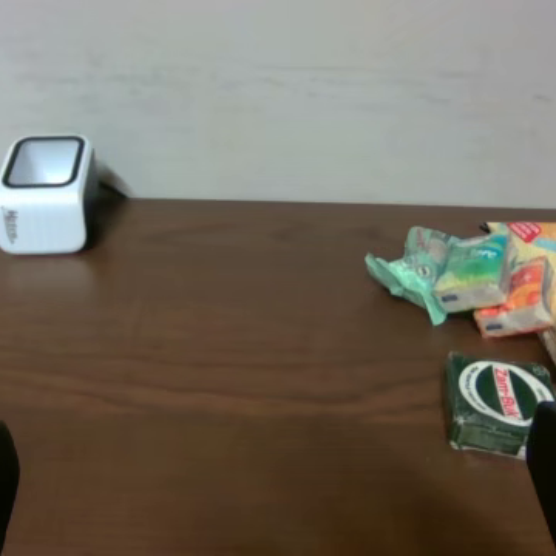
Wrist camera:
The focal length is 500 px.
Prompt: L/R offset to the white barcode scanner @ <44, 193> from the tips? Reply in plain English.
Response: 8 inches to the left to line up with the white barcode scanner @ <44, 193>.

Prompt: What distance lies between the dark green square packet @ <498, 388> and the tips of the gripper? Tell me briefly.
Response: 11 inches in a straight line.

Prompt: Are the gripper fingertips closer than 26 inches to the teal packet @ <408, 275>? Write 1 for yes and 0 for no.
Response: 1

